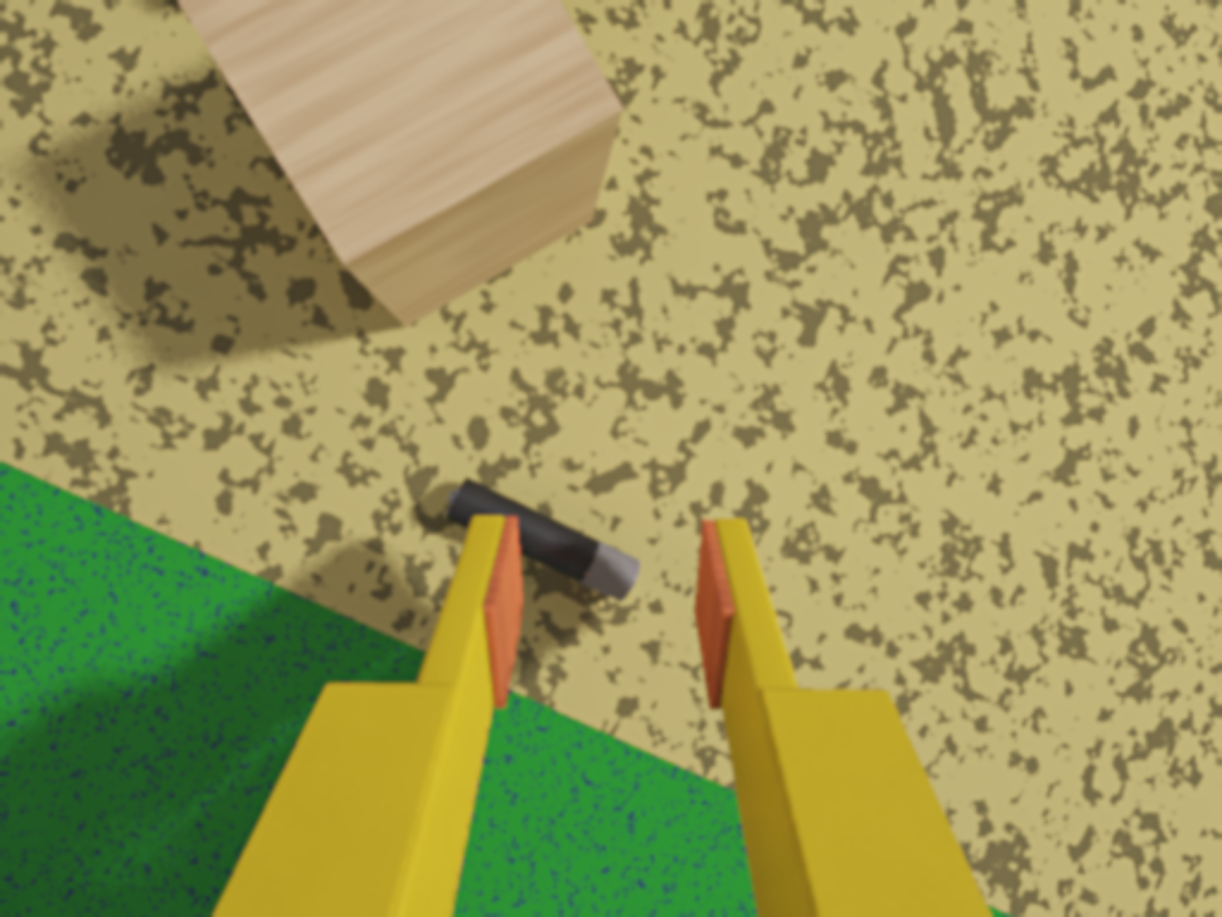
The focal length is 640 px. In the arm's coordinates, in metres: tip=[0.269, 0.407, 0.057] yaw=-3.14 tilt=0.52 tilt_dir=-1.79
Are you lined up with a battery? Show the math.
Battery: at (550, 540)
Where the gripper would land: (599, 550)
Offset right in the image: about -0.011 m
Offset up in the image: about 0.002 m
Image right, in the arm's axes = (cos(yaw), sin(yaw)) = (cos(-3.14), sin(-3.14)) = (-1.000, -0.002)
Image up, in the arm's axes = (-sin(yaw), cos(yaw)) = (0.002, -1.000)
Move = offset right * image right + offset up * image up = -0.011 * (-1.000, -0.002) + 0.002 * (0.002, -1.000) = (0.011, -0.002) m
New position = tip + move = (0.269, 0.407) + (0.011, -0.002) = (0.280, 0.405) m
Distance to move = sqrt(0.011^2 + (-0.002)^2) = 0.011 m
Lined up (within 0.02 m)? 0.011 < 0.02, so yes
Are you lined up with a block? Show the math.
Block: at (423, 130)
Where the gripper would land: (599, 550)
Offset right in the image: about -0.032 m
Offset up in the image: about 0.070 m
Image right, in the arm's axes = (cos(yaw), sin(yaw)) = (cos(-3.14), sin(-3.14)) = (-1.000, -0.002)
Image up, in the arm's axes = (-sin(yaw), cos(yaw)) = (0.002, -1.000)
Move = offset right * image right + offset up * image up = -0.032 * (-1.000, -0.002) + 0.070 * (0.002, -1.000) = (0.032, -0.070) m
New position = tip + move = (0.269, 0.407) + (0.032, -0.070) = (0.301, 0.337) m
Distance to move = sqrt(0.032^2 + (-0.070)^2) = 0.077 m
Lined up (within 0.02 m)? 0.077 >= 0.02, so no
